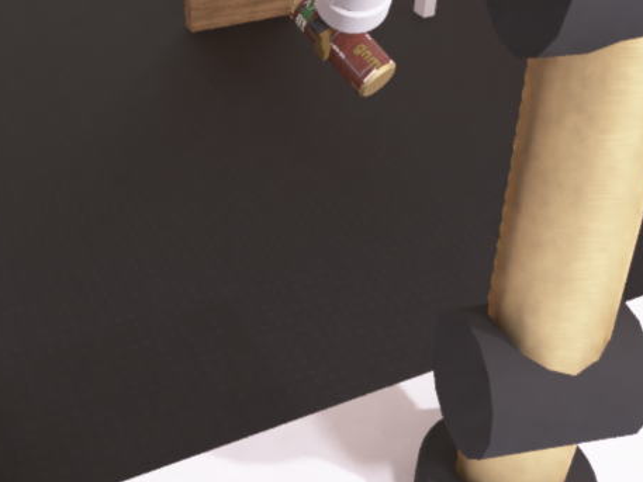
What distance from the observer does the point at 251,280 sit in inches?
86.59

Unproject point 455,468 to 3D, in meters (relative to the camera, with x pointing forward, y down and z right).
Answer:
(0.708, 0.179, 0.105)

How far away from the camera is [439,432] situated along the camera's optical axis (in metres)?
0.74

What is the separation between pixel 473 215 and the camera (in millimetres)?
2468

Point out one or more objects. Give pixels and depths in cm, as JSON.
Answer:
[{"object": "can", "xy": [348, 49], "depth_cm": 100.0}]

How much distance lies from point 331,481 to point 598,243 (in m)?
0.32

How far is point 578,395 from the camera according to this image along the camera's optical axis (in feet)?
1.95

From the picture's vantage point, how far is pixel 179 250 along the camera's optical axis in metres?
2.28

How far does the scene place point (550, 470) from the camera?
0.65m

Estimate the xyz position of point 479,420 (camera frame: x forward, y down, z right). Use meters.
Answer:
(0.605, 0.121, 0.105)

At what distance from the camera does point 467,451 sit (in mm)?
631

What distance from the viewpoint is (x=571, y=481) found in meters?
0.71
